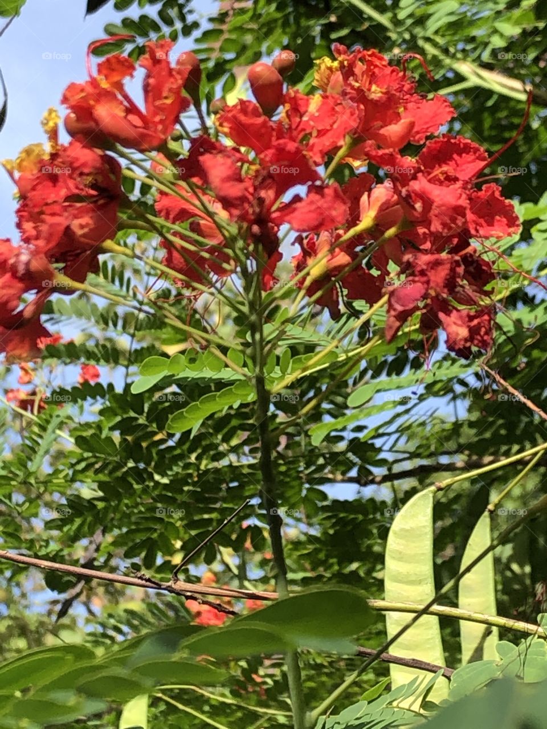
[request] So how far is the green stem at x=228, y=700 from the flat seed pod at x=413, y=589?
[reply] 8.6 cm
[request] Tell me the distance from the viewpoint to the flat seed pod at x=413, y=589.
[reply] 45.3 cm
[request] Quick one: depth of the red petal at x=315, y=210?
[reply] 39.6 cm
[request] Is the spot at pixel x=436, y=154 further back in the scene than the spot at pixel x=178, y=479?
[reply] no
